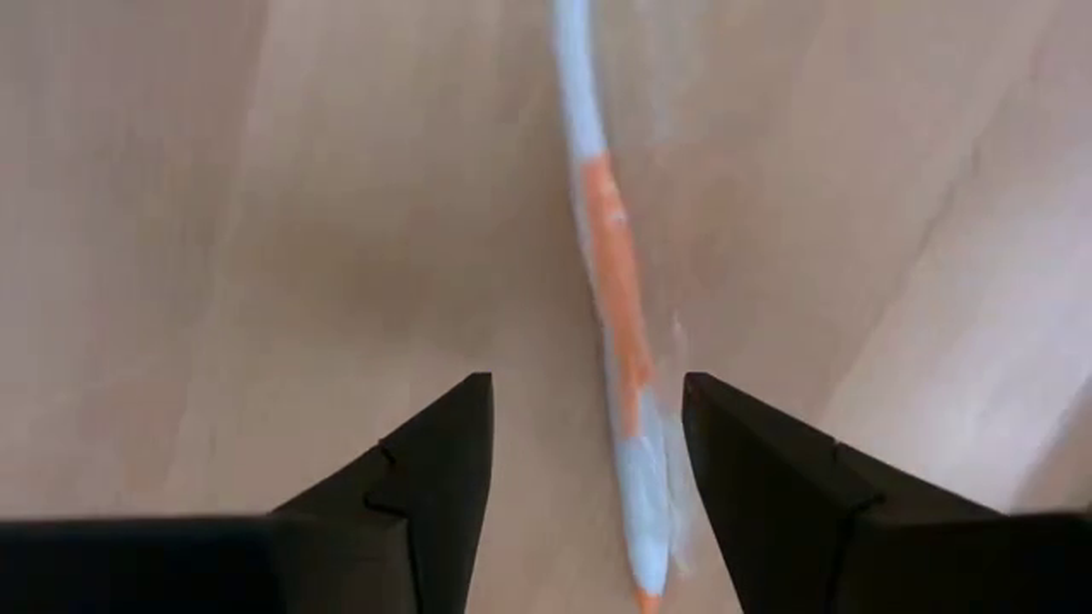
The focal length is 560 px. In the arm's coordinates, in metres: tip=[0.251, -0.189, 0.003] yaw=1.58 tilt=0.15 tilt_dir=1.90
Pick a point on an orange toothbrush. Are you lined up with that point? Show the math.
Orange toothbrush: pixel (613, 275)
Where the gripper would land: (580, 364)
Offset right in the picture: about 0.006 m
Offset up in the picture: about 0.021 m
Picture right, in the arm's axes = (cos(yaw), sin(yaw)) = (cos(1.58), sin(1.58)) = (-0.009, 1.000)
Picture up, in the arm's axes = (-sin(yaw), cos(yaw)) = (-1.000, -0.009)
Move = offset right * picture right + offset up * picture up = 0.006 * (-0.009, 1.000) + 0.021 * (-1.000, -0.009) = (-0.021, 0.006) m
New position = tip + move = (0.251, -0.189) + (-0.021, 0.006) = (0.230, -0.183) m
Length of the move = sqrt((-0.021)^2 + 0.006^2) = 0.022 m
Lined up (within 0.02 m)? 0.022 >= 0.02, so no
